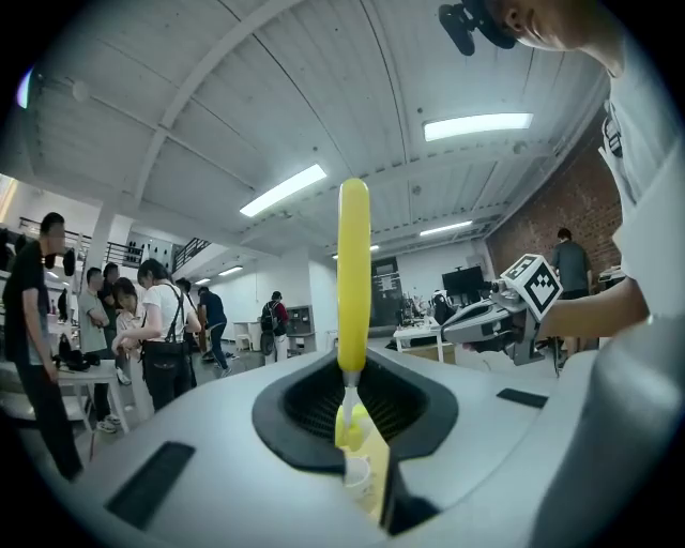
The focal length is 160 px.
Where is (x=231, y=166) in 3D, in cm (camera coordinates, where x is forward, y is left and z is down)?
(147.9, 133.0, -123.1)

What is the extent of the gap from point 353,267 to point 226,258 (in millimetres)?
5263

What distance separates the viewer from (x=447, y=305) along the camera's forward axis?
2.253 m

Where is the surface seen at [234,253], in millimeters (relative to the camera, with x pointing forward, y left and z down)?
(3829, 2931, -473)

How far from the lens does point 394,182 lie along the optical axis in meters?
2.007

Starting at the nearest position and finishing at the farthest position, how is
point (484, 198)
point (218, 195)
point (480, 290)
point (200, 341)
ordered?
point (218, 195)
point (484, 198)
point (200, 341)
point (480, 290)

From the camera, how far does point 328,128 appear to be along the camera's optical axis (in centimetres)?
131.9

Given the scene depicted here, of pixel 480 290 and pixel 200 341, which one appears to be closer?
pixel 200 341

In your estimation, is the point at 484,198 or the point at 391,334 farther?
the point at 391,334

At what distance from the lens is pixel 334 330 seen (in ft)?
13.261

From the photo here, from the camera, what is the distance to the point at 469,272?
4.269m

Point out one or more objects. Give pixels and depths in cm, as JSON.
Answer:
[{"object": "brush", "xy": [352, 268], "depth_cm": 7.1}]

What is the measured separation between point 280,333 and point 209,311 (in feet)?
4.373

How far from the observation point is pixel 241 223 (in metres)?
2.675

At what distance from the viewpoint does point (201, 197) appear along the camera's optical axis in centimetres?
177.8

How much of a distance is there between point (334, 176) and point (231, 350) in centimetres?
463.5

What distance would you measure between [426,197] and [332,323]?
3591 mm

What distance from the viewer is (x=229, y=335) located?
4.369 metres
